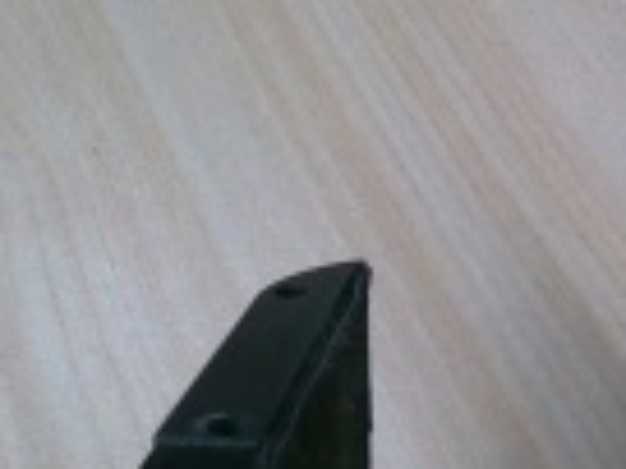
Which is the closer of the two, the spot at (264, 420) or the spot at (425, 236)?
the spot at (264, 420)
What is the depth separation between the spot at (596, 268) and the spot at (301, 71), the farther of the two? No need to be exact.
3 centimeters
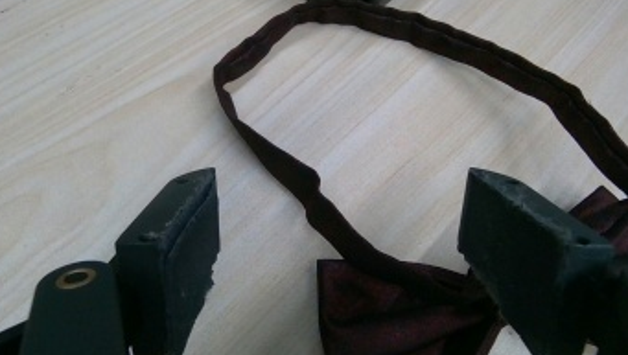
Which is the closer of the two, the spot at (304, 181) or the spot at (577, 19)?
the spot at (304, 181)
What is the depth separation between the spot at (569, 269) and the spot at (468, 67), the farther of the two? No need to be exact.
12 centimeters
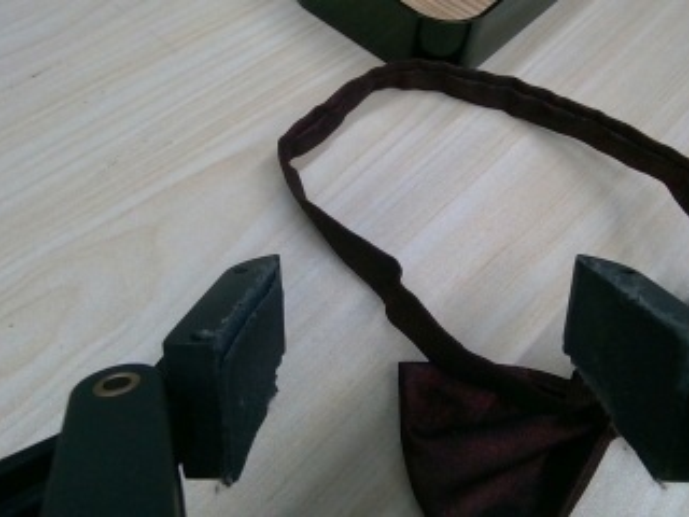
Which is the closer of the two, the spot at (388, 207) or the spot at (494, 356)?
the spot at (494, 356)
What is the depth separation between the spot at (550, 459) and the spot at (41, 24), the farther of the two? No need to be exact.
8 centimeters
